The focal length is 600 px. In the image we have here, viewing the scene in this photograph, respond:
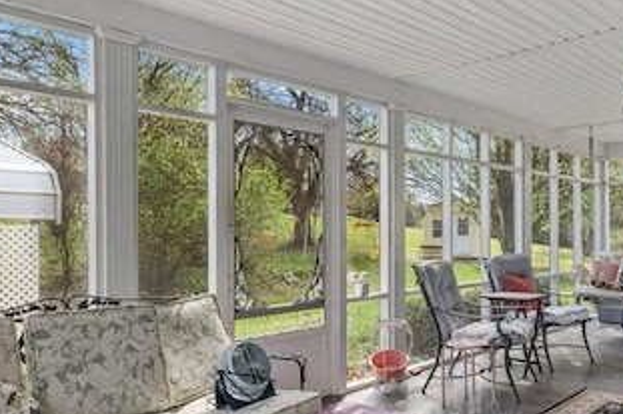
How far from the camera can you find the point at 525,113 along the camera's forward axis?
6.64 metres

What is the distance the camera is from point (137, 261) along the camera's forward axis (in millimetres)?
3889

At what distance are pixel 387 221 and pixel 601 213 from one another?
4811 mm

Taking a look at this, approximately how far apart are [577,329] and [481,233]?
2.17 m

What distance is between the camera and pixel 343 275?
5035mm

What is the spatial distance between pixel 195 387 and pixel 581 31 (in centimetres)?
331

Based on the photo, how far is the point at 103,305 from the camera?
362 centimetres

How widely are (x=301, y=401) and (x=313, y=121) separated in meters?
2.46

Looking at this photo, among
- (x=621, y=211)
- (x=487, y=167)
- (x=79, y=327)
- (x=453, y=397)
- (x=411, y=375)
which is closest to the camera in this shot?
(x=79, y=327)

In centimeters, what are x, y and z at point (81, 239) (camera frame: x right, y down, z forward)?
(-128, 20, 377)

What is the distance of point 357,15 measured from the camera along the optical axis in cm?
388

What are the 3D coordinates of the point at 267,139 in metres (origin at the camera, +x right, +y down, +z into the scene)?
(-0.29, -0.51, 4.70)

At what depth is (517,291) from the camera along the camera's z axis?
5.62m

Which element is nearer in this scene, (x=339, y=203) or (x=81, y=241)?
(x=81, y=241)

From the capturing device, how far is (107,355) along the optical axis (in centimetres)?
321

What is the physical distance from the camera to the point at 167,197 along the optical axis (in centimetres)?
415

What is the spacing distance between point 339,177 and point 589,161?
16.4 feet

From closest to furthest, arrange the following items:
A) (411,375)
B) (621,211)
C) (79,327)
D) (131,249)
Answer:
(79,327) → (131,249) → (411,375) → (621,211)

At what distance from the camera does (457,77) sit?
526 cm

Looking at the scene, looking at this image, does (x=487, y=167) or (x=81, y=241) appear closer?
(x=81, y=241)

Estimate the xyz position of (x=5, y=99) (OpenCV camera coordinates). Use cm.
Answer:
(-159, -57, 361)

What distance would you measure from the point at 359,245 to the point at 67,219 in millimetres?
2374
